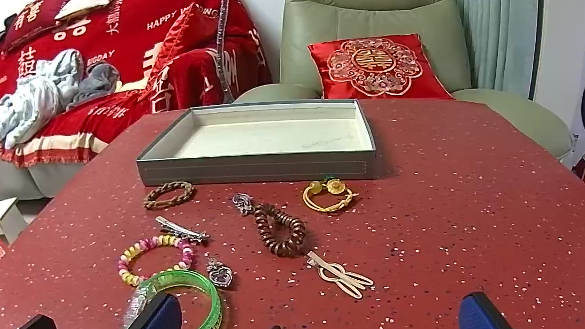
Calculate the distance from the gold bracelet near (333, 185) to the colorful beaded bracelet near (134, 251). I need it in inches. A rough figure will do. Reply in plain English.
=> The gold bracelet near (333, 185) and the colorful beaded bracelet near (134, 251) sit about 8 inches from each other.
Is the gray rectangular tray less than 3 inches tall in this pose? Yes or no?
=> Yes.
